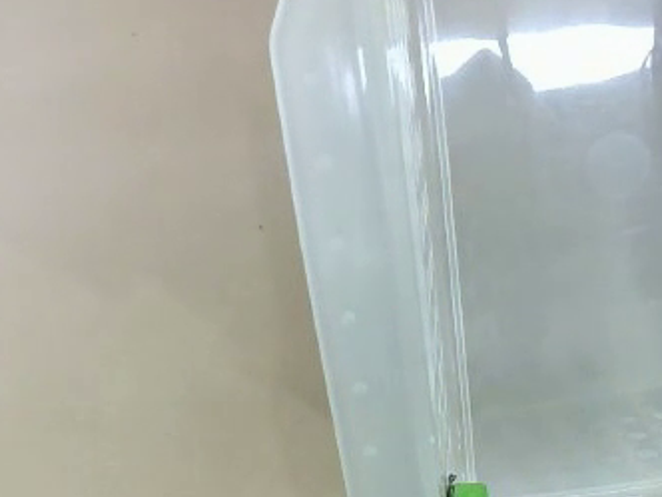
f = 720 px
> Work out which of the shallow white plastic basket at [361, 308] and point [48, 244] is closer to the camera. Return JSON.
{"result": "shallow white plastic basket at [361, 308]"}
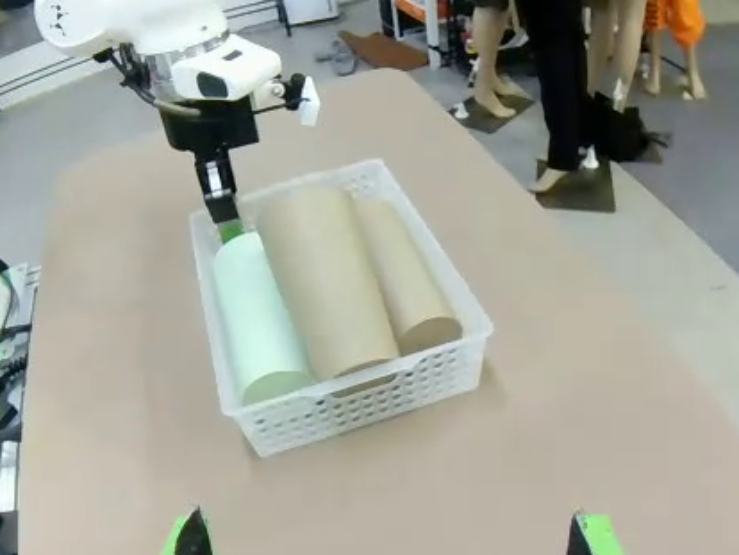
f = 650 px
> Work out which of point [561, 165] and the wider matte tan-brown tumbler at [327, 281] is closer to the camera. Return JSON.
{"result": "wider matte tan-brown tumbler at [327, 281]"}
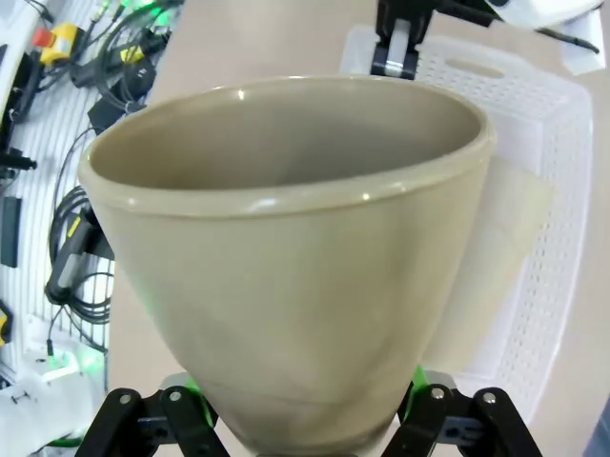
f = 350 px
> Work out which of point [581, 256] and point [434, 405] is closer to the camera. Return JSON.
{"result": "point [434, 405]"}
